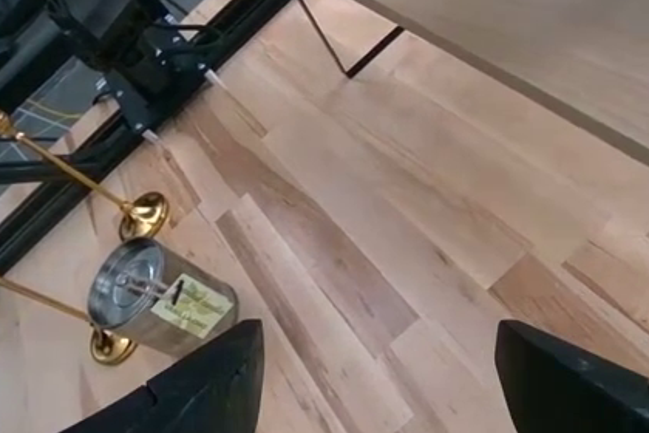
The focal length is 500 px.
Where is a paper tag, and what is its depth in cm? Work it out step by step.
Pixel: (203, 306)
Edge pixels: (180, 328), (204, 286)
Size in pixels = √((204 - 180)² + (328 - 286)²) = 48 px
Actual size ≈ 3.7 cm
Depth = focal length × actual size / size in pixels = 500 × 3.7 / 48 = 38.5 cm
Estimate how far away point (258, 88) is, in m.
0.575
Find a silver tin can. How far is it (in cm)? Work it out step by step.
Pixel: (163, 303)
Edge pixels: (139, 342), (188, 261)
Size in pixels = √((188 - 139)² + (342 - 261)²) = 95 px
Actual size ≈ 7.1 cm
Depth = focal length × actual size / size in pixels = 500 × 7.1 / 95 = 37.4 cm
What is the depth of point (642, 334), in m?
0.281
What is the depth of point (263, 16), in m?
0.633
